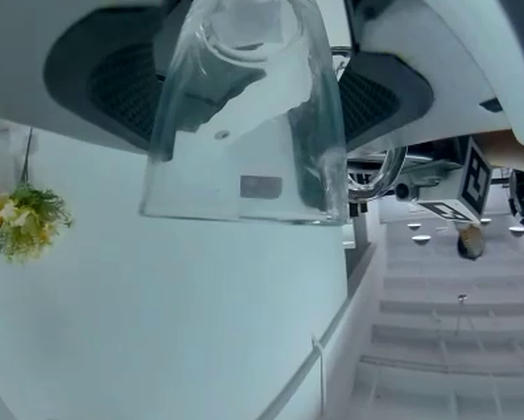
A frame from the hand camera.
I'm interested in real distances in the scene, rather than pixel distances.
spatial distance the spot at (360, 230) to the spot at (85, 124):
528.4 cm
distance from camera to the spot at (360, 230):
468.8 cm
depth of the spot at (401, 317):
290.6 cm
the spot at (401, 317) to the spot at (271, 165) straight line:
427.3 cm
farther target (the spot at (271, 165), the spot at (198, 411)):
the spot at (198, 411)
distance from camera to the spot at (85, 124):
5.5 cm
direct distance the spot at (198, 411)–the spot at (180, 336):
31.6 cm
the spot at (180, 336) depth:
49.3 cm
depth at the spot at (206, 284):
61.7 cm
